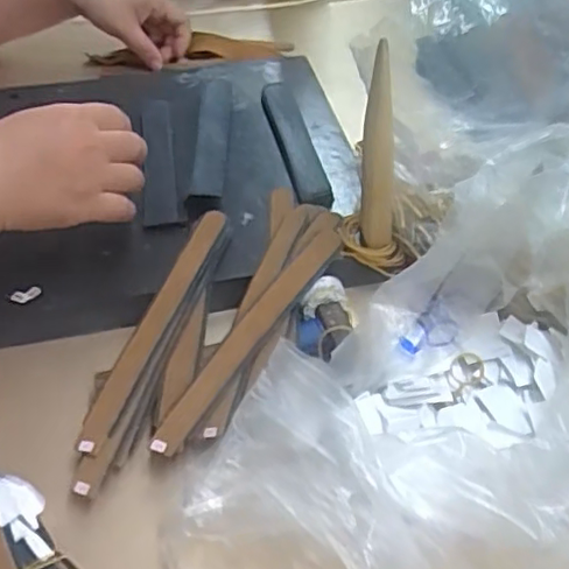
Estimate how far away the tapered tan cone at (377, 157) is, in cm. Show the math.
Opposite edges: (378, 42), (377, 250)
Actual size ≈ 13.4 cm
Apparent size = √((378 - 377)² + (250 - 42)²) = 208 px
Focal length ≈ 710 px
Distance = focal length × actual size / apparent size = 710 × 13.4 / 208 = 45.7 cm
